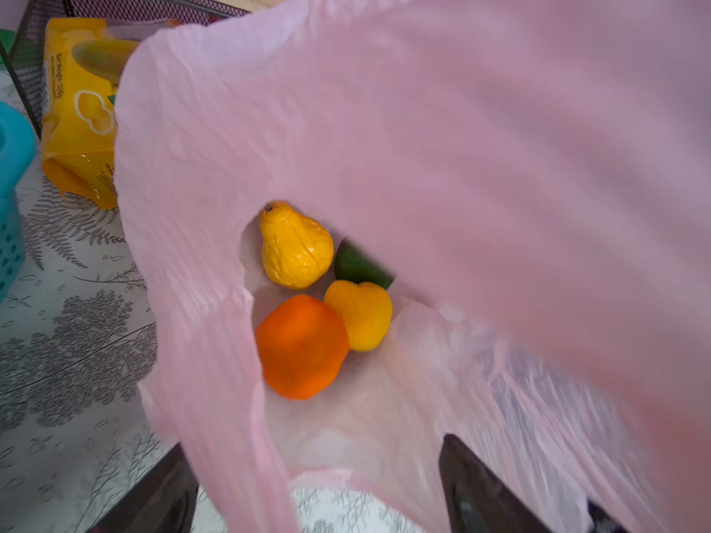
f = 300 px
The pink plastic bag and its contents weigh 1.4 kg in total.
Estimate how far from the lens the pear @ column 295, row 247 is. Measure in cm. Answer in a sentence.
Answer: From where the picture was taken, the pear @ column 295, row 247 is about 23.6cm away.
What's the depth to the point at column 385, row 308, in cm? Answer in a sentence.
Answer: The distance between the lens and the point at column 385, row 308 is 26.0cm.
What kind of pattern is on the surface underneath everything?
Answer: Grey leaves and plants on white
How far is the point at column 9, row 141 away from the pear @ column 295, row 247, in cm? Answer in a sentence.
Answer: The Euclidean distance from the point at column 9, row 141 to the pear @ column 295, row 247 measures 17.6cm.
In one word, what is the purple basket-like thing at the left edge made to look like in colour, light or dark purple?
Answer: Turquoise
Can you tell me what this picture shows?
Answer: A robot's gripper is in front of an open pale pink plastic bag with yellow, orange and green fruit-like items inside, on a leaf-patterned surface.
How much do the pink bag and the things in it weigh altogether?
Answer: 1.4 kg in total
